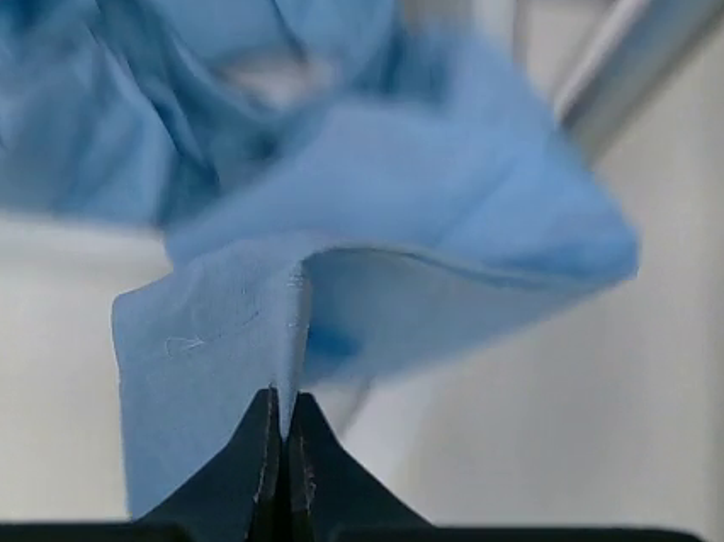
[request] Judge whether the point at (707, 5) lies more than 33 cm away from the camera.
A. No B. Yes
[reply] A
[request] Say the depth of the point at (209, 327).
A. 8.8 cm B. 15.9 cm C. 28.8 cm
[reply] B
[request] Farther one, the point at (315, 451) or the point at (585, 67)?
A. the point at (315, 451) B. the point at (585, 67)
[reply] B
